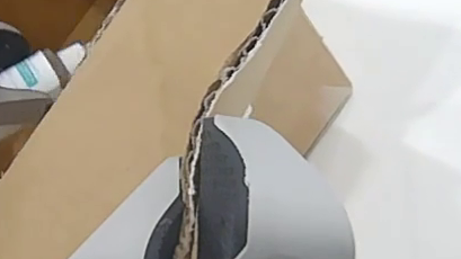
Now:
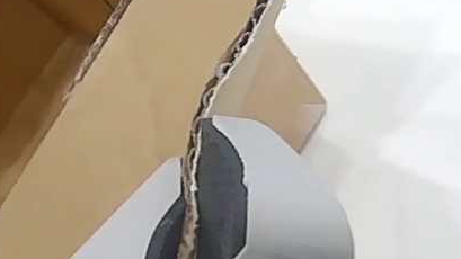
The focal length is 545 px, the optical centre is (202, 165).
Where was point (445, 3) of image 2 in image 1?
out of view
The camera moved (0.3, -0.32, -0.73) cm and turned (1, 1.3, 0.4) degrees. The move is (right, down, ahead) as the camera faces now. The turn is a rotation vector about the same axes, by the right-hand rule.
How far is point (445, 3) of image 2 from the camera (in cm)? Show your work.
In image 1: out of view, so can't triangulate
Depth by eye ≈ 31.8 cm
